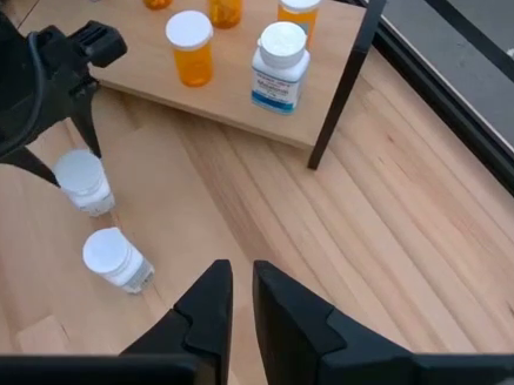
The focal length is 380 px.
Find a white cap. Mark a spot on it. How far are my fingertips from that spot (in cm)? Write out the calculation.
Where the fingertips would meet: at (245, 272), depth ≈ 10.9 cm
White cap: at (189, 31), depth ≈ 36.7 cm
Ahead = object depth - fingertip depth = 36.7 - 10.9 = 25.8 cm
Right of the fingertips ≈ -2.8 cm
Down from the fingertips ≈ -18.9 cm
Total distance = √(ahead² + right² + down²) = √(25.8² + (-2.8)² + (-18.9)²) = 32.1 cm
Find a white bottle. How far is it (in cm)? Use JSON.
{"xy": [280, 58], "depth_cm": 33.0}
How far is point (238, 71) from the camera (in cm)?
42.7
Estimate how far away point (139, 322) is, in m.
0.382
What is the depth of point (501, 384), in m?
0.036
